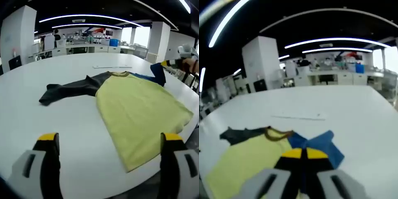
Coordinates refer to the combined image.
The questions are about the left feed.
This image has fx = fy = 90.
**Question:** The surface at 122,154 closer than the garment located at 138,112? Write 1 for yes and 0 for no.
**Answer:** 1

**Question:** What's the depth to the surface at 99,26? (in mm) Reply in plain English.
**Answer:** From the viewpoint of this photo, the surface at 99,26 is 4895 mm away.

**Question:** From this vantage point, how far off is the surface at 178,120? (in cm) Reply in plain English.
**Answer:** Seen from the camera, the surface at 178,120 lies at a depth of 20.7 cm.

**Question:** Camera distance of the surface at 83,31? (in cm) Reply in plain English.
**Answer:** Measured from the camera, the surface at 83,31 is 482.6 cm away.

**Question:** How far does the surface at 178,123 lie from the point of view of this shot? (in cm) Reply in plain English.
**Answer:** Looking through the camera, the surface at 178,123 is about 19.6 cm away.

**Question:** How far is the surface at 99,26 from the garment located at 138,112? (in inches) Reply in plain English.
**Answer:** Measured point to point, the surface at 99,26 and the garment located at 138,112 are 284.8 in apart.

